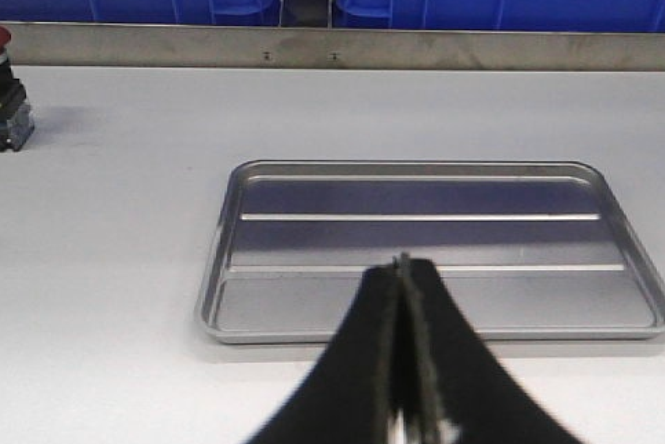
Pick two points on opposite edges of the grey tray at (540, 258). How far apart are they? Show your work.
Actual size ≈ 23.8 cm
Edges: (211, 252), (645, 252)
Apparent size = 645 − 211 = 434 px
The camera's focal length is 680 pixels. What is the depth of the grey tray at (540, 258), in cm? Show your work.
Depth = focal length × actual size ÷ apparent size = 680 × 23.8 ÷ 434 = 37.3 cm
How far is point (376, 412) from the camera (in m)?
0.072
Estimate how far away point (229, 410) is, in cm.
29.0
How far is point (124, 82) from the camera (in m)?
0.541
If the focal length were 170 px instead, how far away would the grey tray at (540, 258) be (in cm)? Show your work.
Depth = focal length × actual size ÷ apparent size = 170 × 23.8 ÷ 434 = 9.3 cm
